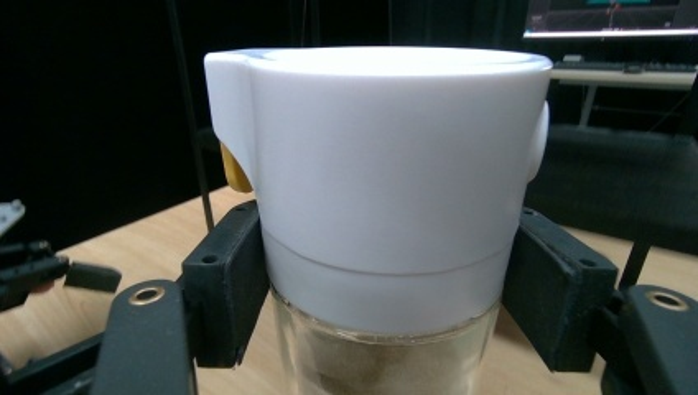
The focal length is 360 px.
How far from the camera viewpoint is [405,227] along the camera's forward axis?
0.202 feet

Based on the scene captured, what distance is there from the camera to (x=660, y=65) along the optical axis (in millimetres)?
1332

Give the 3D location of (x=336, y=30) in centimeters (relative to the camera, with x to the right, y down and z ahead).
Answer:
(-4.4, -61.8, 132.3)

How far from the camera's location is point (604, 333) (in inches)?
2.55

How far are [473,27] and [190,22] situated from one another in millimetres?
1259

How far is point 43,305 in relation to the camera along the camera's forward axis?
0.29 metres

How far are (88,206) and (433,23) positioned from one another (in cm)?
160.0

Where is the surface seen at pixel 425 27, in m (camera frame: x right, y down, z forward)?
(0.371, -0.818, 1.714)

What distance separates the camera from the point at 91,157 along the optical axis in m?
0.90

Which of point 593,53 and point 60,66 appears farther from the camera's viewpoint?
point 593,53

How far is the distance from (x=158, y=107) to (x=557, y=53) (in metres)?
1.58

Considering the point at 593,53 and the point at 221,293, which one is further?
the point at 593,53

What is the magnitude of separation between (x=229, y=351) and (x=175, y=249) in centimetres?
34.0

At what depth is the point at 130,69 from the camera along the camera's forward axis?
0.93 metres

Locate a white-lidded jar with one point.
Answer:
[379,204]

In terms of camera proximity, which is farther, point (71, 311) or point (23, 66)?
point (23, 66)

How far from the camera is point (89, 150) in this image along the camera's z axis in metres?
0.89

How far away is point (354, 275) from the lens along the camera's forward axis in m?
0.07
